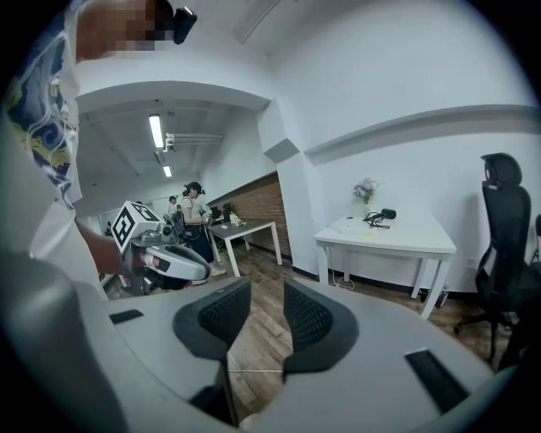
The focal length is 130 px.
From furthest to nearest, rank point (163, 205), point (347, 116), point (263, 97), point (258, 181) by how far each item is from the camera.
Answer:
point (163, 205) → point (258, 181) → point (263, 97) → point (347, 116)

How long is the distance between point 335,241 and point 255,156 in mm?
1836

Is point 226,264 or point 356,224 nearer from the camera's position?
point 356,224

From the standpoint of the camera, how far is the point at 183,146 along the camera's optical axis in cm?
323.2

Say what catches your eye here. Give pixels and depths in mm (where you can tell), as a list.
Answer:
- person (195, 216)
- dryer (387, 214): 816 mm

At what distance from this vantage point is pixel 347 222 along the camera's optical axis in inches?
39.04

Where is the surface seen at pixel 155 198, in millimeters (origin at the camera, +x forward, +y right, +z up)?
(4118, -4685, 615)

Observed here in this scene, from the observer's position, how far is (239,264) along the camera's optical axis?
2.310 metres

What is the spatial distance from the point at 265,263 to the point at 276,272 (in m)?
0.403

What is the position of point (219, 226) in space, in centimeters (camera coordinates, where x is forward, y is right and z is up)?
(226.7, -95.2, -23.7)

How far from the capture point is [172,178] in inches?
178.44

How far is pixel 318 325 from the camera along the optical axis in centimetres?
6.1

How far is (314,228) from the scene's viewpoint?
134.5 cm

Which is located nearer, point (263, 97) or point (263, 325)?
point (263, 325)

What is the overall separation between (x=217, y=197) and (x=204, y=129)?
2.059 meters

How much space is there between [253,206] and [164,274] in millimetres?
2537

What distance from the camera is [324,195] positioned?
4.493ft

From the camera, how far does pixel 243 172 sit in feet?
7.984
